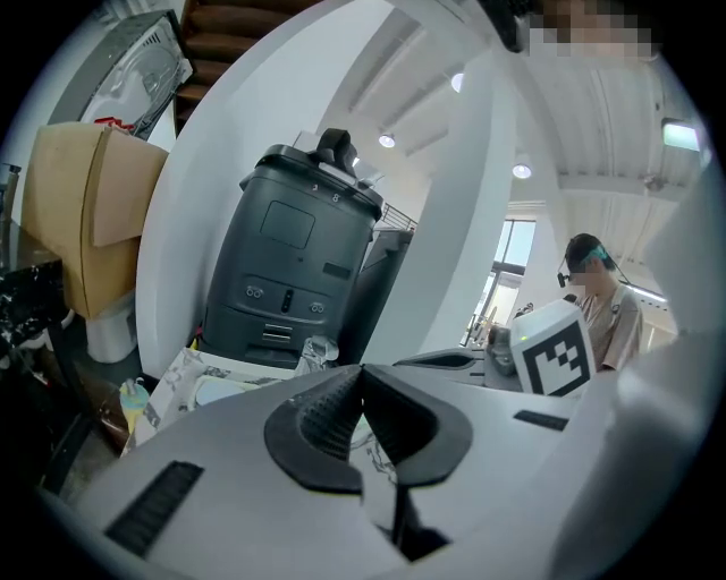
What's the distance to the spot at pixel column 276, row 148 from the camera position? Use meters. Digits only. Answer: 0.41
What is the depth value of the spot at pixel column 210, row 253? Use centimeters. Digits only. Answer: 64
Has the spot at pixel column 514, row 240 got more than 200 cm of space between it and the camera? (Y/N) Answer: Y
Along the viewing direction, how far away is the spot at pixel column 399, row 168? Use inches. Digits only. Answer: 204
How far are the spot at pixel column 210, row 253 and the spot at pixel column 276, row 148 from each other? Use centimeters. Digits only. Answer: 57
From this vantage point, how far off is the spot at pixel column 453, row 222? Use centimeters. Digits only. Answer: 47
